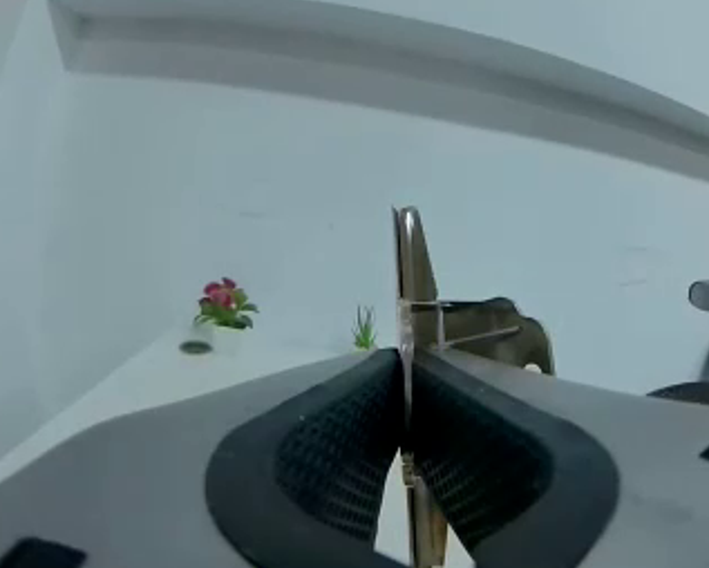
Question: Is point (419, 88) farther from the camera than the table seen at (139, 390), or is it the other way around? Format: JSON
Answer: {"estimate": "point (419, 88)"}

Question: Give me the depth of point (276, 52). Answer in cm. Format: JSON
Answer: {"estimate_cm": 69.4}

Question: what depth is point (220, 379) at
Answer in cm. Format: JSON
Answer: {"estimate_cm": 65.9}

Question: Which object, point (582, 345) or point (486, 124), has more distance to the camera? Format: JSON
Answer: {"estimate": "point (582, 345)"}

